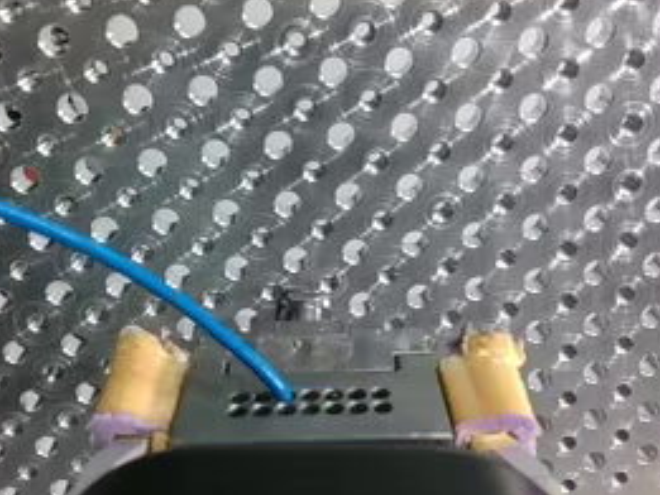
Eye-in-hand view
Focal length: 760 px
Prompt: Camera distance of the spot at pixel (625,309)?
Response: The camera is 0.264 m from the spot at pixel (625,309).

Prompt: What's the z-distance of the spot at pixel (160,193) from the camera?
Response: 0.235 m.

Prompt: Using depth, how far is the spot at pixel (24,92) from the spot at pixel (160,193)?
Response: Roughly 0.049 m.

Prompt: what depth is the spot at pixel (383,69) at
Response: 0.225 m or so.

